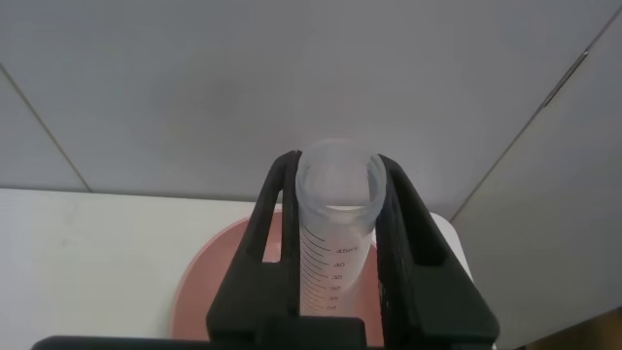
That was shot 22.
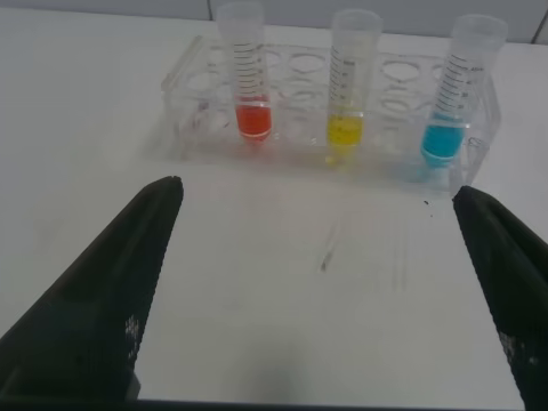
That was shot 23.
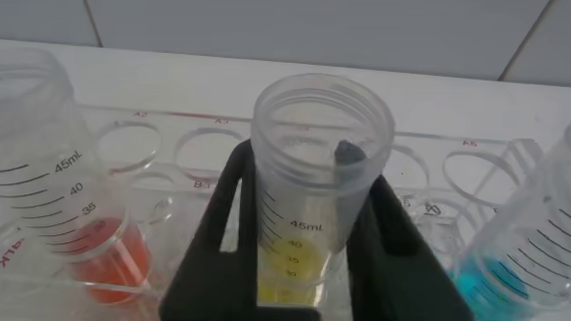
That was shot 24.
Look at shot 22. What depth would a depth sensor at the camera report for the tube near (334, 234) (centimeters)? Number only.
10.3
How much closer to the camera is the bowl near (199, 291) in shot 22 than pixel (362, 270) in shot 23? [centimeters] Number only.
4.9
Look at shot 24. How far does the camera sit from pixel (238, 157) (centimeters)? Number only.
11.3
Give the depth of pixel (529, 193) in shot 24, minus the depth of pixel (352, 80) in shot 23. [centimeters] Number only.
-15.8
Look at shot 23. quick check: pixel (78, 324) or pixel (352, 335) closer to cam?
pixel (78, 324)
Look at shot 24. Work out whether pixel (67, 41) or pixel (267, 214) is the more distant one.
pixel (67, 41)
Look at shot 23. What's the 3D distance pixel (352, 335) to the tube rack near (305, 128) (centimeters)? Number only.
16.8
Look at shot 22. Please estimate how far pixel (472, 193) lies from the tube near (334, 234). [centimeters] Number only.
28.3
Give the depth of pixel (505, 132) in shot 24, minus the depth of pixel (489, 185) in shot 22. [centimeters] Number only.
-4.7
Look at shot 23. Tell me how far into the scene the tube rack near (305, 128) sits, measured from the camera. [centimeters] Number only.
31.0
